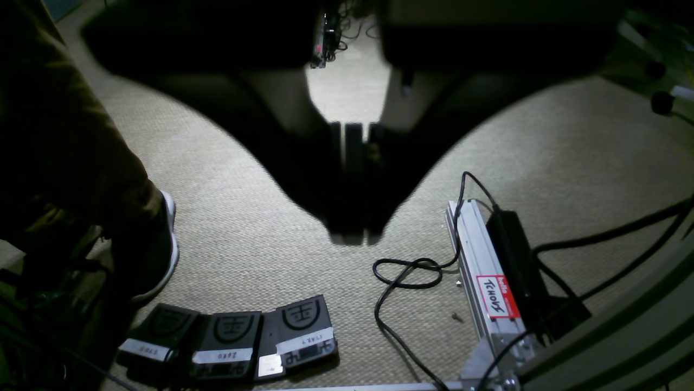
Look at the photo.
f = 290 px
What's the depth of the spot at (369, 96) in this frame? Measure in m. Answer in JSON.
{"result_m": 1.063}
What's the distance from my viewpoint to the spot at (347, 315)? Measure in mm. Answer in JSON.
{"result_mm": 536}
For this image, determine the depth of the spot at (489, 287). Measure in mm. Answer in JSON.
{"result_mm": 497}
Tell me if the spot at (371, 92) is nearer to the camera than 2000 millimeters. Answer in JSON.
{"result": true}
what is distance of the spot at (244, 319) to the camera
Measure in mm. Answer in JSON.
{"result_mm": 519}
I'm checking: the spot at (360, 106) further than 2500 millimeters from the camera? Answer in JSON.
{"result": false}
